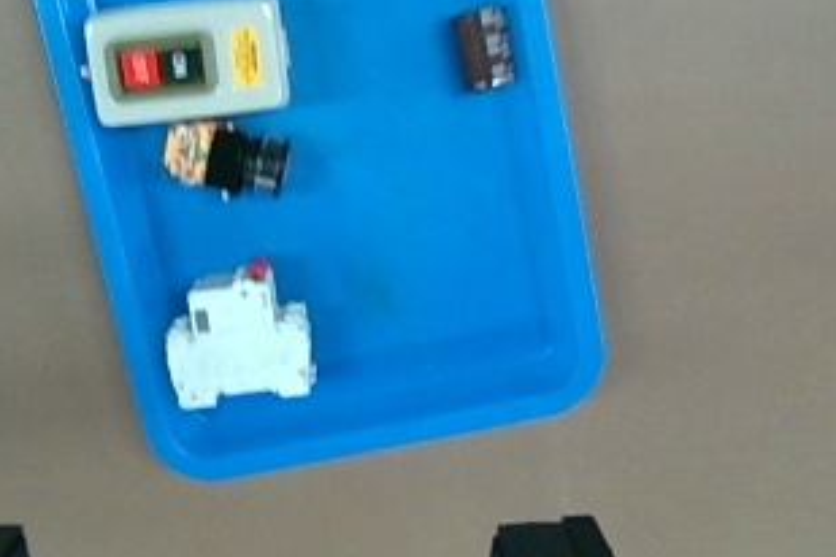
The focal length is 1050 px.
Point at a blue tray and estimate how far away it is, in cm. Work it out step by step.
Position in the image: (423, 231)
Opposite edges: (87, 202), (561, 102)
Span in the image = √((561 − 87)² + (202 − 102)²) = 484 px
Actual span ≈ 26.2 cm
Distance = focal length × actual span / span in the image = 1050 × 26.2 / 484 = 56.8 cm
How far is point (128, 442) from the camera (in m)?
0.63
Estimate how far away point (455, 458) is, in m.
0.63
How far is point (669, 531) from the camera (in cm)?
63.9
